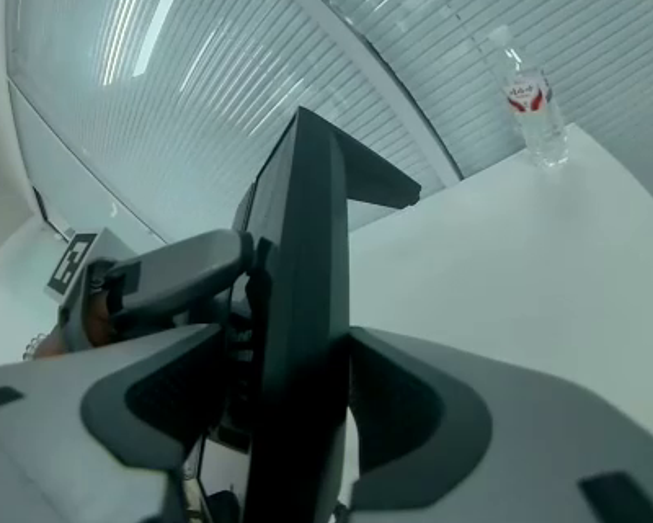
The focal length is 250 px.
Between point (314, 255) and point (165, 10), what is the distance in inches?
26.61

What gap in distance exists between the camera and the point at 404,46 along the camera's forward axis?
0.33 metres

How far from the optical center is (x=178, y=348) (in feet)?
0.26

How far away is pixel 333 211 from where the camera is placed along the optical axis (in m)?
0.12

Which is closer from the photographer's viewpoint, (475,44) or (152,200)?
(475,44)

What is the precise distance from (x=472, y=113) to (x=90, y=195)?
1607mm

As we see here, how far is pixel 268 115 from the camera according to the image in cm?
48.4

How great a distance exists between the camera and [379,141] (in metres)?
0.48

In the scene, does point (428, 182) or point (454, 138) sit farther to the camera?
point (428, 182)

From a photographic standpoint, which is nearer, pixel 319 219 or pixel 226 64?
pixel 319 219

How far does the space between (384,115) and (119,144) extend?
2.895ft

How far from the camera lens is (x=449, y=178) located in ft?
1.57

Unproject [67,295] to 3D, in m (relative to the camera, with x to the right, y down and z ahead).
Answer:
(-0.179, 0.034, 0.121)

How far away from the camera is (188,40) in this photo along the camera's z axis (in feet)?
1.18

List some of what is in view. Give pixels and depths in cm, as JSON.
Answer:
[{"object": "thin slab", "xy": [299, 324], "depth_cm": 10.1}]

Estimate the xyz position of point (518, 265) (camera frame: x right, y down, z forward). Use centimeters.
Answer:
(26.4, 1.5, 30.7)

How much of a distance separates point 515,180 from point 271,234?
0.46m

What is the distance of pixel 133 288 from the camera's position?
12.3cm
